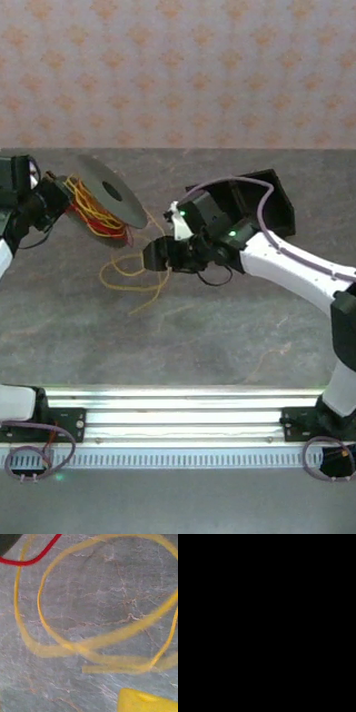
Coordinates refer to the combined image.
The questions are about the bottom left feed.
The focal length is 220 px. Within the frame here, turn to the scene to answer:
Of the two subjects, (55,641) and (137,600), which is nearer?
(137,600)

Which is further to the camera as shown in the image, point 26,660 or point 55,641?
point 26,660

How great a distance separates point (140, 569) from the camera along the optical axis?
223mm

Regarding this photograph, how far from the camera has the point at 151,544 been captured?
0.712ft

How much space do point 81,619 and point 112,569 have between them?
0.07m

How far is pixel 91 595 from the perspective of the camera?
25.3cm

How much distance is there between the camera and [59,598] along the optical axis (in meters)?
0.28

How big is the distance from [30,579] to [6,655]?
13.0 centimetres

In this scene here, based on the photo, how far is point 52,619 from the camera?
284mm

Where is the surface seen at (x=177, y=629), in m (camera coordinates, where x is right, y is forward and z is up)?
(0.078, 0.208, -0.006)

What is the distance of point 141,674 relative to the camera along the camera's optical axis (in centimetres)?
22.5

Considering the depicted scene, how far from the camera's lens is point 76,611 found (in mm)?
264

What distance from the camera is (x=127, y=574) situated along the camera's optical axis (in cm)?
23.0

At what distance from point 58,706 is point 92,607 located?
13.8cm

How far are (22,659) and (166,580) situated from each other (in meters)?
0.22

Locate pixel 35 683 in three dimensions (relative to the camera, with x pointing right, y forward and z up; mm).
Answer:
(-76, 303, -86)

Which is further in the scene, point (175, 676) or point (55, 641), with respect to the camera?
point (55, 641)
